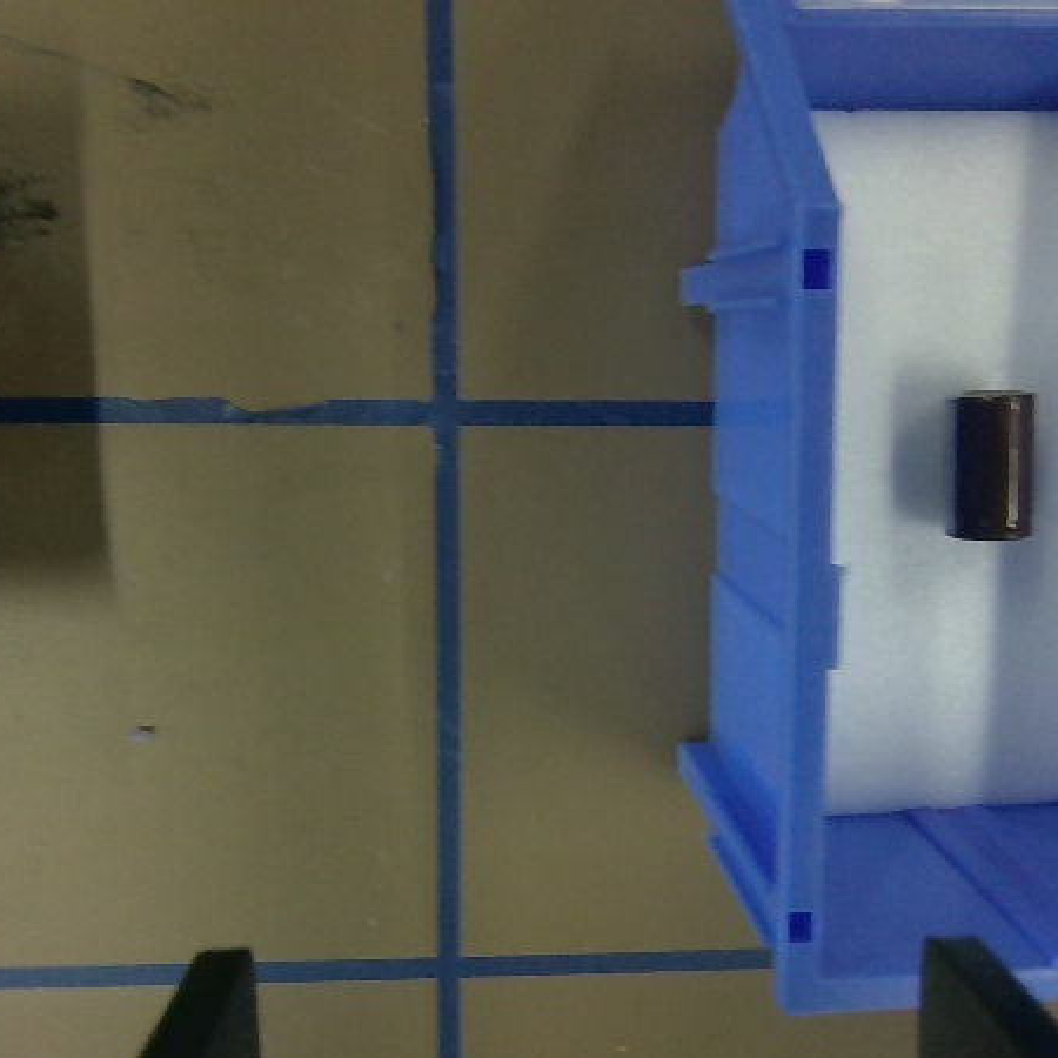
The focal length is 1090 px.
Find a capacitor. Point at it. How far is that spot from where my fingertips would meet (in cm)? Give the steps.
Where the fingertips would meet: pixel (581, 965), depth ≈ 16.0 cm
Capacitor: pixel (993, 422), depth ≈ 39.4 cm
Forward = object depth - fingertip depth = 39.4 - 16.0 = 23.4 cm
Right of the fingertips ≈ 16.5 cm
Down from the fingertips ≈ -10.9 cm
Straight-line distance = √(forward² + right² + down²) = √(23.4² + 16.5² + (-10.9)²) = 30.6 cm
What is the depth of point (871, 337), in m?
0.416
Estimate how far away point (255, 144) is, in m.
0.395
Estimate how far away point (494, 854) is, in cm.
45.7
